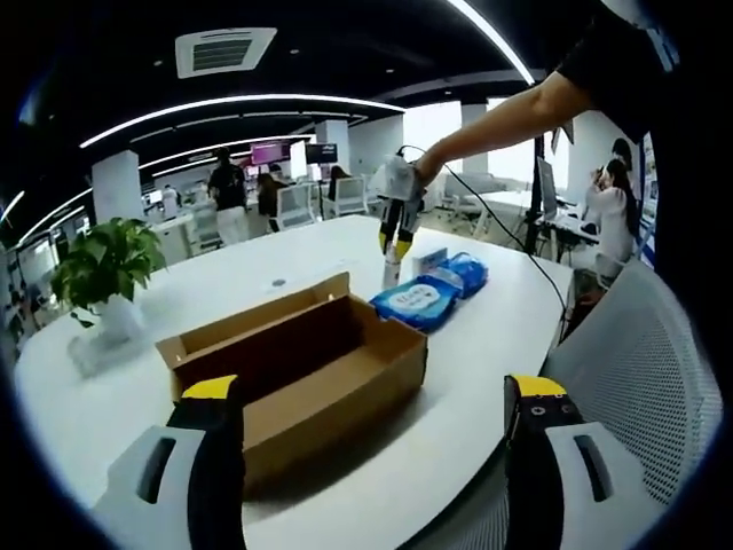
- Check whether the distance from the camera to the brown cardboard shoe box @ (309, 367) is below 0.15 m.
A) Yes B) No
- B)
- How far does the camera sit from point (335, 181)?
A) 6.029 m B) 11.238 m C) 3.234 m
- C)
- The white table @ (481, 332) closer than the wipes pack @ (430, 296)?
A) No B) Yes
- B)
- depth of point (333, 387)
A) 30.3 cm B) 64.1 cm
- A)
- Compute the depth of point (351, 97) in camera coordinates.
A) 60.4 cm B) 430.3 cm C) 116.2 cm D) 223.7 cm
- B)
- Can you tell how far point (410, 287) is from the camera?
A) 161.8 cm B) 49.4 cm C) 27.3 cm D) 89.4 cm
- B)
